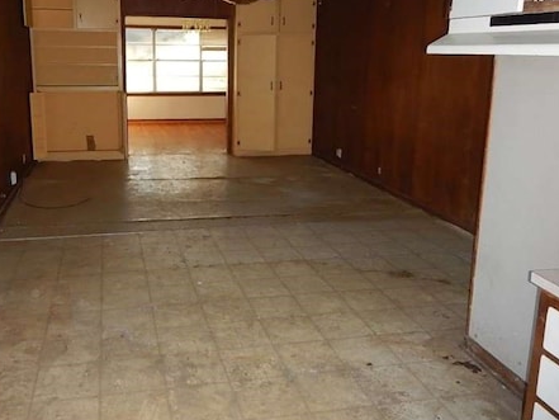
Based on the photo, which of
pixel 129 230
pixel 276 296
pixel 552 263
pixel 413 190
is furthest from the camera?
pixel 413 190

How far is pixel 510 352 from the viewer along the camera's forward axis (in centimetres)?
258

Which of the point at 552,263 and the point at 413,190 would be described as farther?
the point at 413,190

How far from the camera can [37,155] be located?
7.07 meters

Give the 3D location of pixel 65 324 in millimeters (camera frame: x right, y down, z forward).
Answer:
(-1154, 615, 2933)

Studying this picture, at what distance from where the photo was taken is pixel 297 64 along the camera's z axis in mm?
7640

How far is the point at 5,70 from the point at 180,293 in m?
3.29

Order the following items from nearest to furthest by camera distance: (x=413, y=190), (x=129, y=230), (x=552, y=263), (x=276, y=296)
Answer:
1. (x=552, y=263)
2. (x=276, y=296)
3. (x=129, y=230)
4. (x=413, y=190)

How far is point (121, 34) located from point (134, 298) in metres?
4.89

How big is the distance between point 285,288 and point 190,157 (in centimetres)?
445

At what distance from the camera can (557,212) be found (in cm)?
226

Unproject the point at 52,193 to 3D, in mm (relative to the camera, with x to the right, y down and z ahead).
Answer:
(-2341, -167, 5537)

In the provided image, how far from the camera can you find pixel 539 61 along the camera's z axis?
7.45ft

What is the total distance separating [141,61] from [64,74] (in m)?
3.92

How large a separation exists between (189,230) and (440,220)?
221 centimetres

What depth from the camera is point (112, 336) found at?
9.28 feet

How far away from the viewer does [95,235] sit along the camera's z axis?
14.2ft

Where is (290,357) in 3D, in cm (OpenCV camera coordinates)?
(5, 71, 274)

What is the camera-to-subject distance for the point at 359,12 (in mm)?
6386

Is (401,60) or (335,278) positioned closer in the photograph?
(335,278)

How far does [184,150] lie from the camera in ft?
26.8

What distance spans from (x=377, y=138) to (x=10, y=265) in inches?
158
